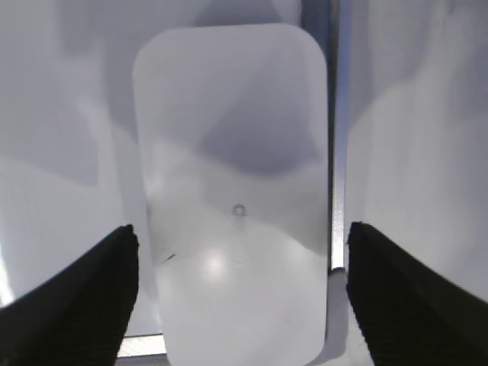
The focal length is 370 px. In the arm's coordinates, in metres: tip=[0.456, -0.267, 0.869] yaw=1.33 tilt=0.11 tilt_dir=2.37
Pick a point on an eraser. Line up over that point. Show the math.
Eraser: pixel (232, 175)
Where the gripper would land: (240, 232)
Gap right in the image ≈ -0.002 m
Gap up in the image ≈ 0.021 m
Image right, in the arm's axes = (cos(yaw), sin(yaw)) = (cos(1.33), sin(1.33)) = (0.238, 0.971)
Image up, in the arm's axes = (-sin(yaw), cos(yaw)) = (-0.971, 0.238)
Move = gap right × image right + gap up × image up = -0.002 × (0.238, 0.971) + 0.021 × (-0.971, 0.238) = (-0.021, 0.003) m
Target = tip + move = (0.456, -0.267) + (-0.021, 0.003) = (0.435, -0.264) m
Length of the move = √((-0.021)² + 0.003²) = 0.021 m
Lined up before the move (within 0.02 m)? 0.021 ≥ 0.02, so no
